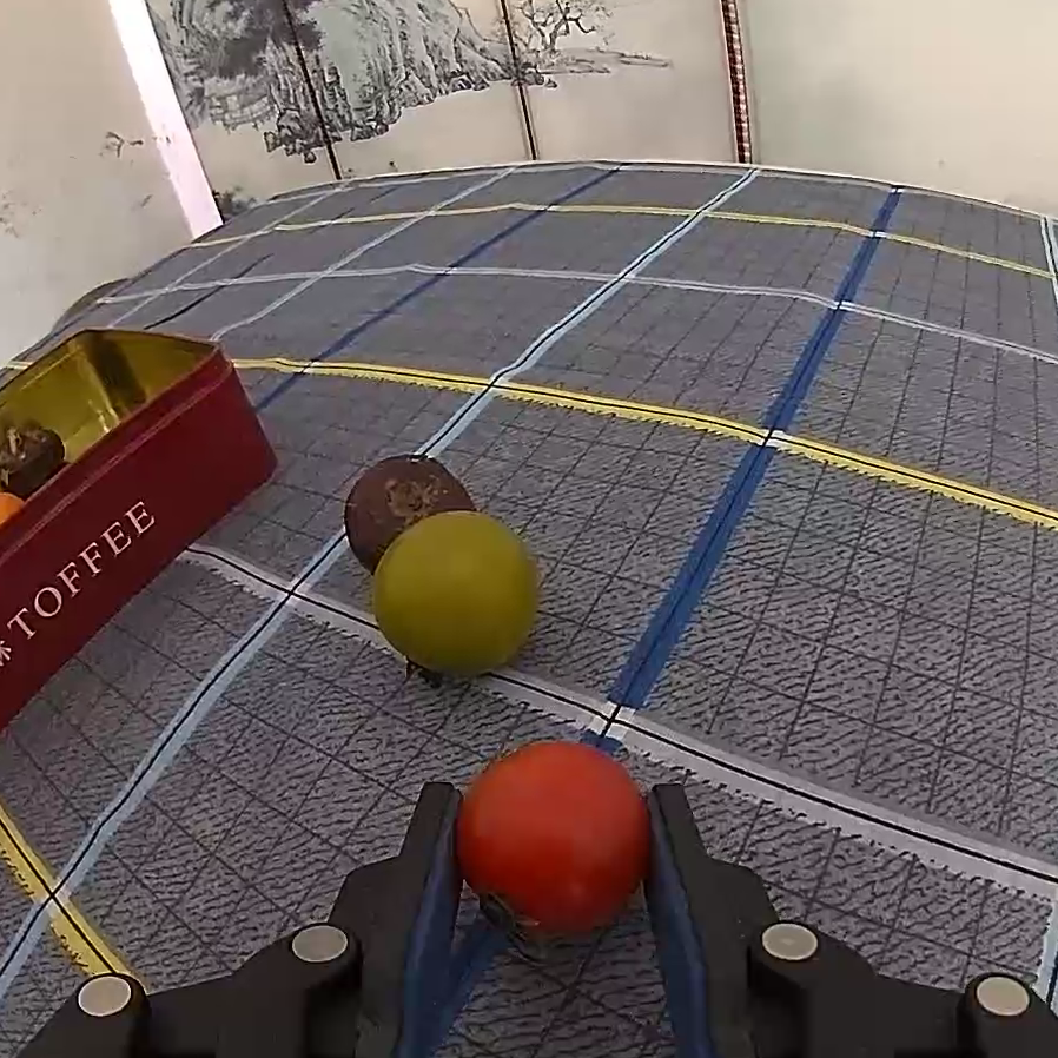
If the small round yellow-green fruit at (x=453, y=588) and the red tomato at (x=551, y=827) were towed in a line straight toward the camera, would the small round yellow-green fruit at (x=453, y=588) be in front? no
If the small round yellow-green fruit at (x=453, y=588) were moved to exactly where the red tomato at (x=551, y=827) is, would it look smaller in the photo? no
